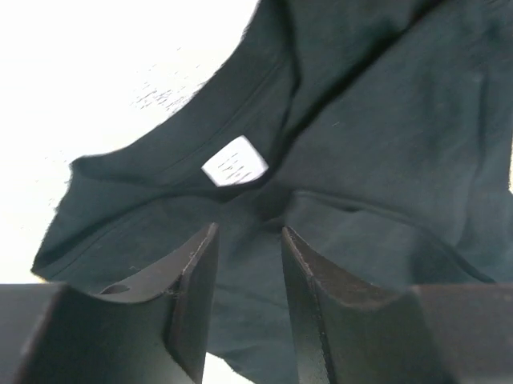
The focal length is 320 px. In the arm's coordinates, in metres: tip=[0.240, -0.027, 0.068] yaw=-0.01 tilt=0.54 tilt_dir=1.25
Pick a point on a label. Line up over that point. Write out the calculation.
Label: at (237, 164)
Going straight down, the gripper lands at: (234, 195)
Offset right in the image: about 0.003 m
Offset up in the image: about 0.019 m
Image right, in the arm's axes = (cos(yaw), sin(yaw)) = (cos(-0.01), sin(-0.01)) = (1.000, -0.010)
Image up, in the arm's axes = (-sin(yaw), cos(yaw)) = (0.010, 1.000)
Move = offset right * image right + offset up * image up = 0.003 * (1.000, -0.010) + 0.019 * (0.010, 1.000) = (0.003, 0.019) m
Target = tip + move = (0.240, -0.027) + (0.003, 0.019) = (0.243, -0.008) m
Distance to move = sqrt(0.003^2 + 0.019^2) = 0.019 m
Lined up to begin with (within 0.02 m)? 0.019 < 0.02, so yes
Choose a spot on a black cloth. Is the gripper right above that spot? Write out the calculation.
Black cloth: at (373, 104)
Going straight down, the gripper lands at: (234, 195)
Offset right in the image: about 0.082 m
Offset up in the image: about 0.055 m
Image right, in the arm's axes = (cos(yaw), sin(yaw)) = (cos(-0.01), sin(-0.01)) = (1.000, -0.010)
Image up, in the arm's axes = (-sin(yaw), cos(yaw)) = (0.010, 1.000)
Move = offset right * image right + offset up * image up = 0.082 * (1.000, -0.010) + 0.055 * (0.010, 1.000) = (0.083, 0.054) m
Target = tip + move = (0.240, -0.027) + (0.083, 0.054) = (0.323, 0.027) m
Distance to move = sqrt(0.083^2 + 0.054^2) = 0.099 m
Lined up (within 0.02 m)? 0.099 >= 0.02, so no
